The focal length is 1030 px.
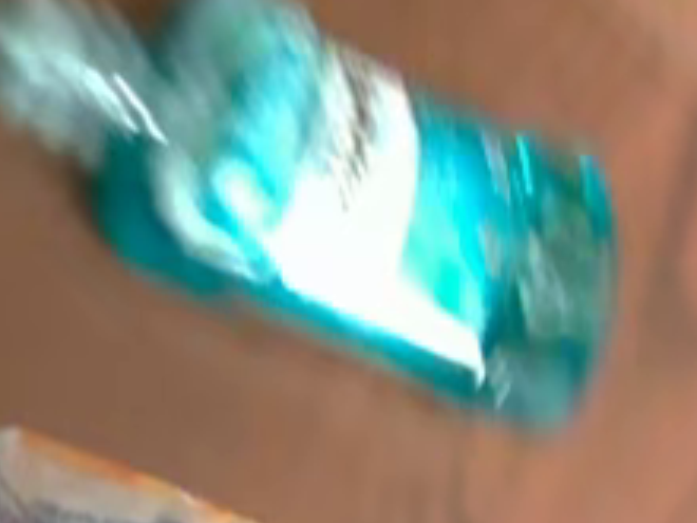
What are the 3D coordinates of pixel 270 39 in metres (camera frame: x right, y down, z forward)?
(-0.019, -0.053, 0.250)

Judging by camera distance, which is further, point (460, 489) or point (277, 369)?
point (460, 489)

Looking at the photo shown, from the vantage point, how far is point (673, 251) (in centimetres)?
39.0

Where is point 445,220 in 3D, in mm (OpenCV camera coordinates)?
(23, -10, 277)

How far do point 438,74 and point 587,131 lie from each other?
63 millimetres

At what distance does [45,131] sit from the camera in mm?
257

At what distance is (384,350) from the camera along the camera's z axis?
0.278m

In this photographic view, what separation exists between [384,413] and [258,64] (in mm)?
113

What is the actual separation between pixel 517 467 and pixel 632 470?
0.046m

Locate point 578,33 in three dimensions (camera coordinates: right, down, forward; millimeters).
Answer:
(77, -80, 391)

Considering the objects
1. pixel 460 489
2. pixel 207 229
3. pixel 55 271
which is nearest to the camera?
pixel 207 229

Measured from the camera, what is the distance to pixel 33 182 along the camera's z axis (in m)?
0.261

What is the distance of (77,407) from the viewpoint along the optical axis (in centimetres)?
25.3

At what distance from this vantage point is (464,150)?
0.287 m

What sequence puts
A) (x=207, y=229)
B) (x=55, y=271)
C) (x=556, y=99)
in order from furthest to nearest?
(x=556, y=99) > (x=55, y=271) > (x=207, y=229)

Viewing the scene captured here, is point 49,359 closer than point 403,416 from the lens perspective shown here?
Yes

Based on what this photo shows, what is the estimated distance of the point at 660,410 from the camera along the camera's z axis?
368mm

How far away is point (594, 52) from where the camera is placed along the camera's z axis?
0.393 metres

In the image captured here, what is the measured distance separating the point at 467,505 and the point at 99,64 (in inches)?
6.61

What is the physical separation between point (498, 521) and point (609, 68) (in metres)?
0.170

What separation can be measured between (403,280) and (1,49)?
0.115 m

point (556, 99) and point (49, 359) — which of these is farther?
point (556, 99)

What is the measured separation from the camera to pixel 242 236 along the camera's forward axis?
24.1cm
